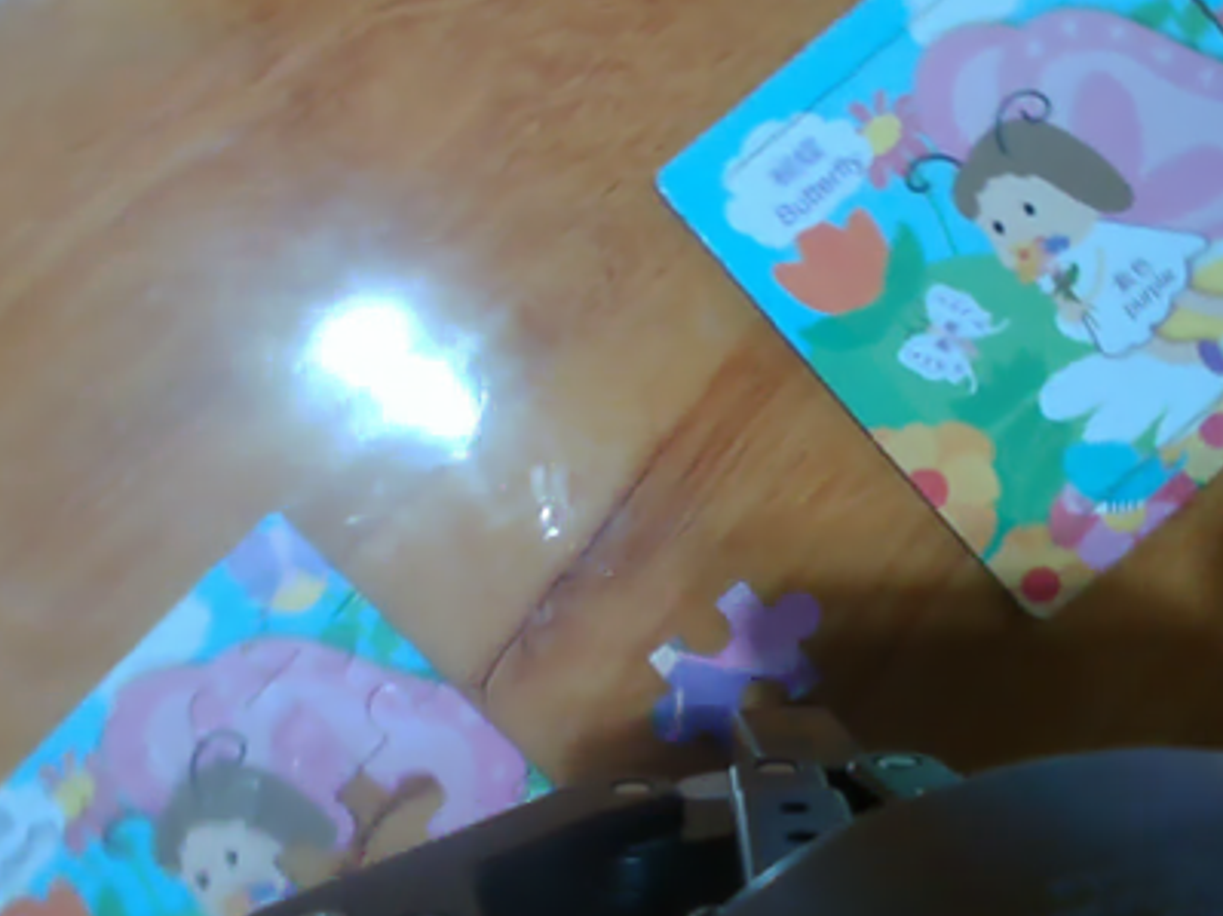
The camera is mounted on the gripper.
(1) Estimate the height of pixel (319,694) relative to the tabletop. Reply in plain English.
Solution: Pixel (319,694) is 0.0 cm above the tabletop.
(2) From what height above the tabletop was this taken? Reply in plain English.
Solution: The lens's height over the tabletop is 34.9 cm.
